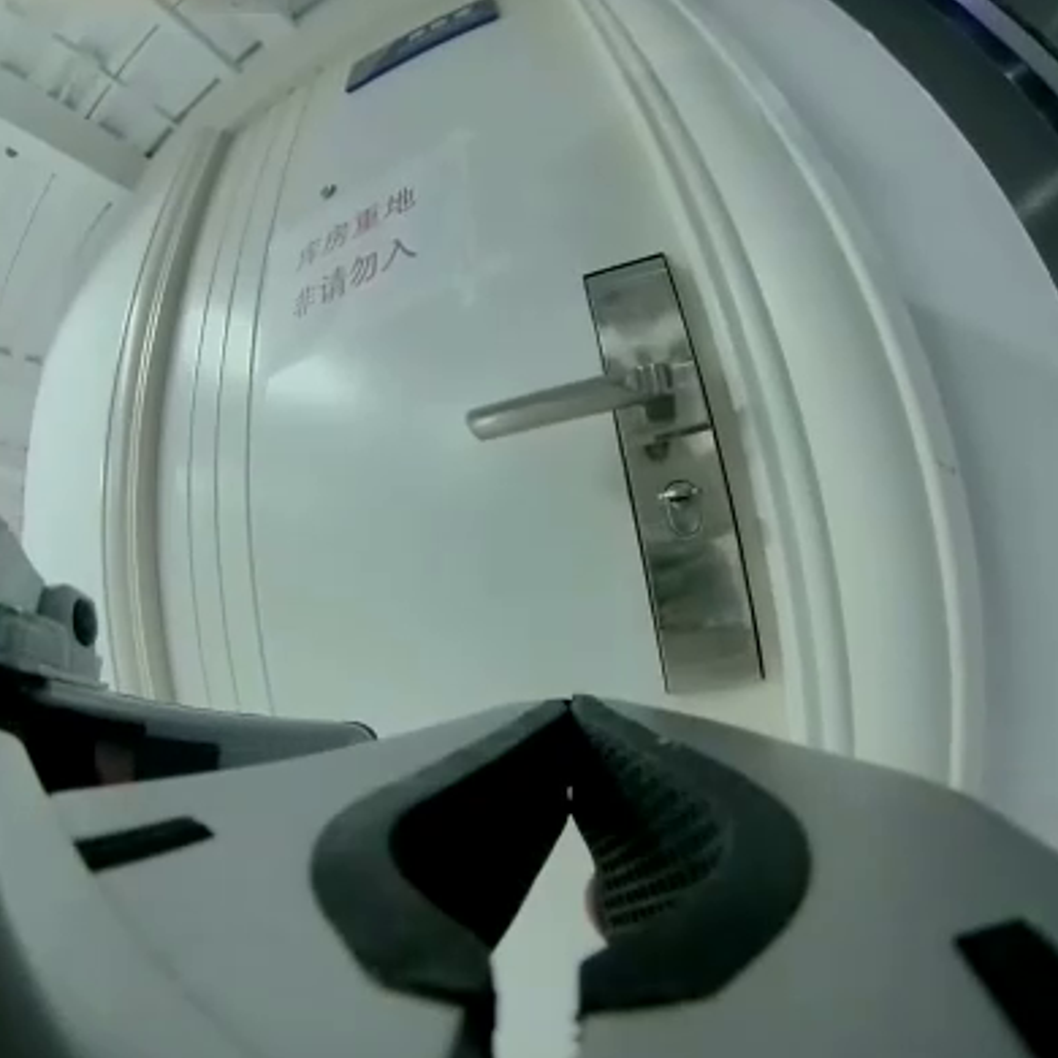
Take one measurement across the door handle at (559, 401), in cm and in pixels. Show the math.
True size ≈ 12.6 cm
Opposite edges: (472, 410), (674, 390)
Size in the image = √((674 - 472)² + (410 - 390)²) = 203 px
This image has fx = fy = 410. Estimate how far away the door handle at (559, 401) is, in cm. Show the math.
Distance = focal length × true size / size in the image = 410 × 12.6 / 203 = 25.4 cm
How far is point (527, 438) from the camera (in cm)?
31.3
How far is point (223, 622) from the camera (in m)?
0.402
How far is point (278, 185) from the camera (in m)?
0.472
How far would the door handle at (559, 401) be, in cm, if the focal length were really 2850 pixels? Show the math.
Distance = focal length × true size / size in the image = 2850 × 12.6 / 203 = 176.9 cm
